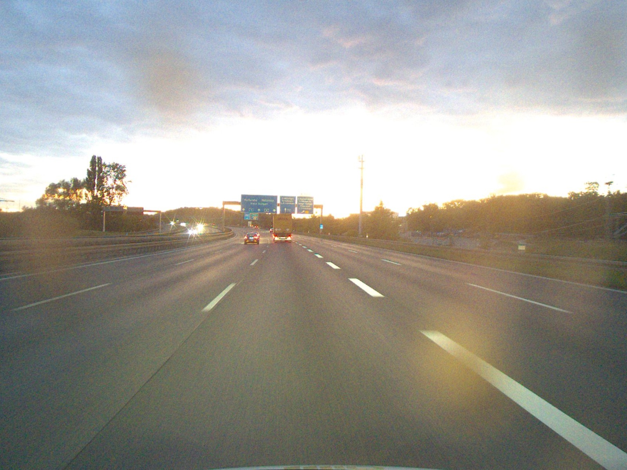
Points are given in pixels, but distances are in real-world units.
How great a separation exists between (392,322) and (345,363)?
11.4ft

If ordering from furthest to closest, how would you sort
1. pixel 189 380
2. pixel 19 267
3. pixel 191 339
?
pixel 19 267 → pixel 191 339 → pixel 189 380

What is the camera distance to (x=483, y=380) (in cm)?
670

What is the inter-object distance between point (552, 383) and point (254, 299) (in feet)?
28.1

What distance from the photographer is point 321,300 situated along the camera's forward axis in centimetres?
1402

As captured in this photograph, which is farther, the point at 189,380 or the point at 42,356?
the point at 42,356

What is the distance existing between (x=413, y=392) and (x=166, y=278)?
51.2 ft

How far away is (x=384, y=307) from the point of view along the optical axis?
12.9 meters

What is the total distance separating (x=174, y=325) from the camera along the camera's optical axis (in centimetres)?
1027

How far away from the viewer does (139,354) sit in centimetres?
782

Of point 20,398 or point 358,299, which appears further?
point 358,299

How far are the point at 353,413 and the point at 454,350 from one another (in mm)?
3310

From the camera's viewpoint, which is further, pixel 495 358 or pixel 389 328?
pixel 389 328

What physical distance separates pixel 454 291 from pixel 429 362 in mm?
9050

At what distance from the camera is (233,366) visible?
713 centimetres

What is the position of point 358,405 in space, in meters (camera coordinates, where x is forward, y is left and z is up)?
(5.55, -0.39, -1.42)

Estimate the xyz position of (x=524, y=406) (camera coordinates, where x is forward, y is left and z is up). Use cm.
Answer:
(585, -194, -150)

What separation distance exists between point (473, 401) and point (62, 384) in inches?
158

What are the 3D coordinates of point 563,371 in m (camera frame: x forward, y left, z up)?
(7.11, -2.78, -1.44)

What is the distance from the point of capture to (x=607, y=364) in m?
7.48

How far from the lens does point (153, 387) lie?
6.13 m

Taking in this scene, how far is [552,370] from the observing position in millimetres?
7114

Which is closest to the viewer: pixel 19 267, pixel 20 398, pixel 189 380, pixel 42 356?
pixel 20 398
